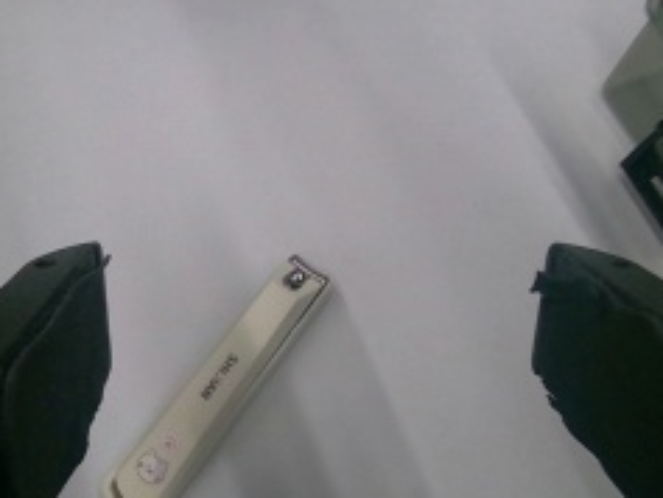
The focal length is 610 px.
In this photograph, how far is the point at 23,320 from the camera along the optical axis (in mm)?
68

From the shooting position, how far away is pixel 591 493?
142mm

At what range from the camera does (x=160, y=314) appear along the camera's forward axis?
5.95 inches

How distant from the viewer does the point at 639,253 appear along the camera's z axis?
162 mm

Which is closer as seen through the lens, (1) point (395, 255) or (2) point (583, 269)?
(2) point (583, 269)

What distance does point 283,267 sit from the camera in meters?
0.15

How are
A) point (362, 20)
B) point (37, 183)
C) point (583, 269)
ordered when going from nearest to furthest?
point (583, 269) → point (37, 183) → point (362, 20)

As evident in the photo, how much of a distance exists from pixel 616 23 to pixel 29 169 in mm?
176

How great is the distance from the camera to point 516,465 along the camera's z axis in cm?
14.3

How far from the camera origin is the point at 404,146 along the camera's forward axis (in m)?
0.17

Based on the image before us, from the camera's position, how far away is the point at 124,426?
14.2cm

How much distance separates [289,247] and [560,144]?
7.9 centimetres

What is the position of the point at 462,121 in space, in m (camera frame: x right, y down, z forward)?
(0.036, -0.036, 0.173)

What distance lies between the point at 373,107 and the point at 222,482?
10.7cm

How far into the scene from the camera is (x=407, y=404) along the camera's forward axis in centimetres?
14.6

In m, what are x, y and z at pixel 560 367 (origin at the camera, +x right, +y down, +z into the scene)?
(0.032, 0.017, 0.090)

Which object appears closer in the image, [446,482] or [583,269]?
[583,269]

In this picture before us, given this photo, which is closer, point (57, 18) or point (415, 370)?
point (415, 370)

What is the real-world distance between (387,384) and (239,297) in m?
0.04

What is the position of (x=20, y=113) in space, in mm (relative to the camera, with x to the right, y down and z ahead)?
(-91, -40, 170)

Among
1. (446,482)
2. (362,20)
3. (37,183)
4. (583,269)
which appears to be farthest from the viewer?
(362,20)

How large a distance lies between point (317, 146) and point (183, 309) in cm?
5.8

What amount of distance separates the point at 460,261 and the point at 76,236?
101 mm
